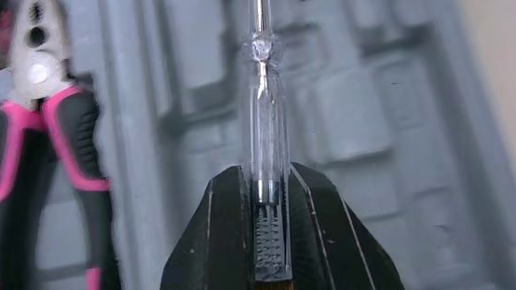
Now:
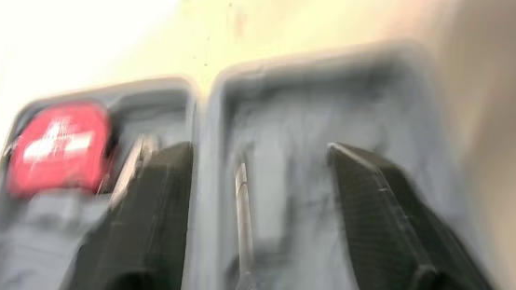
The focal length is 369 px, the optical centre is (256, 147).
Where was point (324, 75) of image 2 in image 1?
out of view
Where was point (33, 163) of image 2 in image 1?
out of view
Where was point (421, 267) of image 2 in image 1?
on the gripper
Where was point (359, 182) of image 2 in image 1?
on the gripper
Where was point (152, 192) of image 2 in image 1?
on the gripper
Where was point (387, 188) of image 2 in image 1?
on the gripper
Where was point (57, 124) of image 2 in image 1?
out of view
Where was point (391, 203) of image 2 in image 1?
on the gripper
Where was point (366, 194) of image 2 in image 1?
on the gripper
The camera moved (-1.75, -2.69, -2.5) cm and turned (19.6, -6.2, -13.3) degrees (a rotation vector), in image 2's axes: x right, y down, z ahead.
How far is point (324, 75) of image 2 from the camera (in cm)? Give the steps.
Match in image 1: out of view, so can't triangulate
Depth ≈ 18.7 cm
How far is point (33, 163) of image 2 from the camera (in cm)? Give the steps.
Match in image 1: out of view, so can't triangulate
Depth ≈ 20.3 cm
